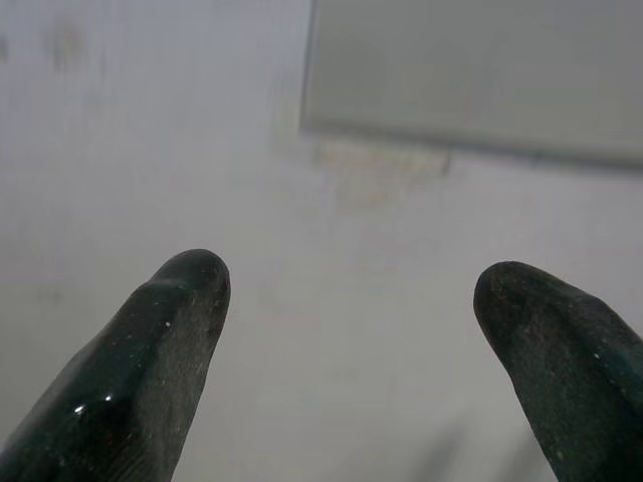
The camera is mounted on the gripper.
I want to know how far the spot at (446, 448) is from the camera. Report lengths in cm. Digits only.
36.1
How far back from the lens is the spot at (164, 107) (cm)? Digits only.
24.6
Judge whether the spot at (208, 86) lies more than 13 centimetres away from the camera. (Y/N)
Y
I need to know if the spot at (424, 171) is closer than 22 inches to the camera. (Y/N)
Y
